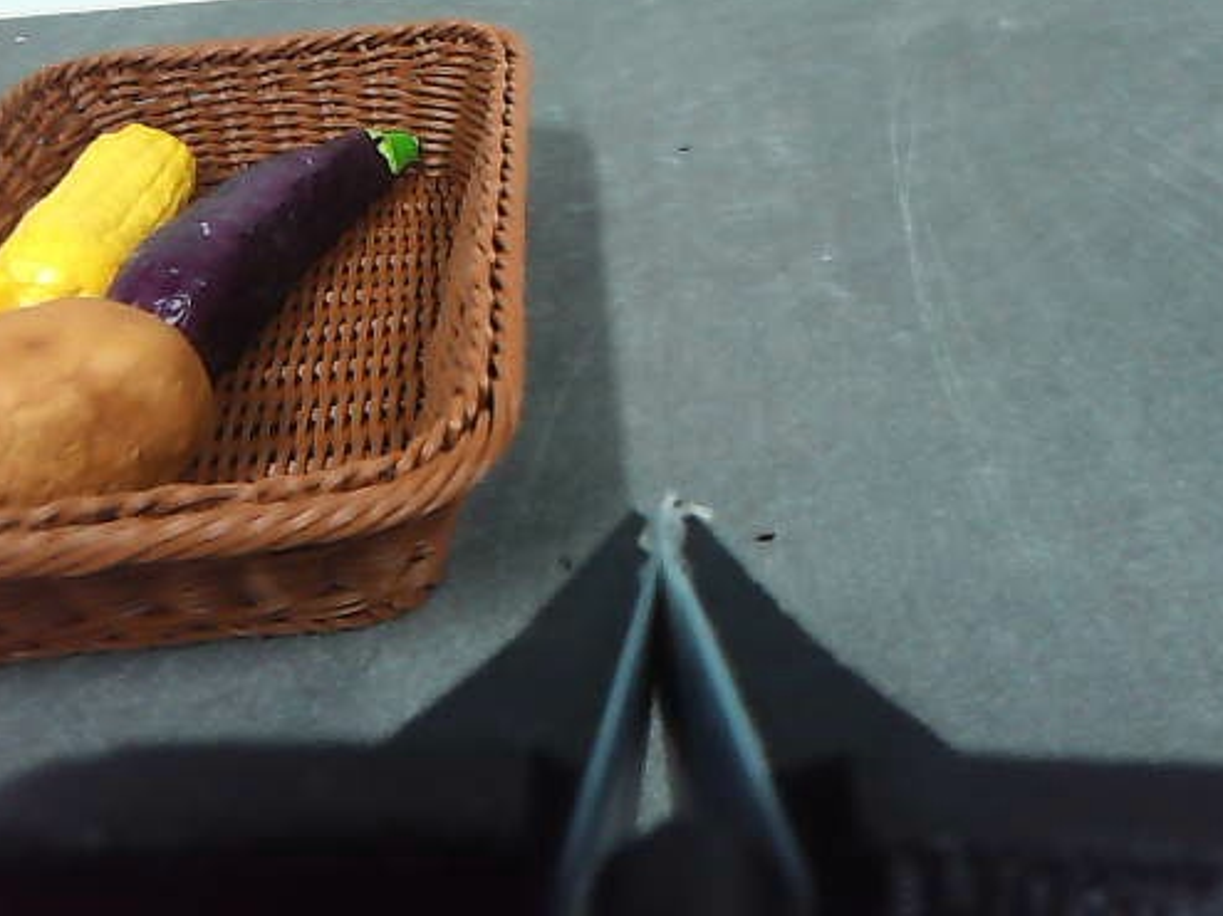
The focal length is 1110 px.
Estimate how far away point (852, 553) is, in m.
0.287
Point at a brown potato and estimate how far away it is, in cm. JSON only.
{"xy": [23, 409], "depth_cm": 25.0}
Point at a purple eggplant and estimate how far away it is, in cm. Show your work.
Location: (253, 236)
Edge pixels: (226, 184), (315, 266)
Apparent span = sqrt((315 - 226)^2 + (266 - 184)^2) = 121 px
Real span: about 3.7 cm
Distance from the camera = focal length * real span / apparent span = 1110 * 3.7 / 121 = 33.9 cm
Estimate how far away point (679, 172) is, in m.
0.470
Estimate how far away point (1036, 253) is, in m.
0.401
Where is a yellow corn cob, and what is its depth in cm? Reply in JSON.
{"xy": [92, 214], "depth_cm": 34.8}
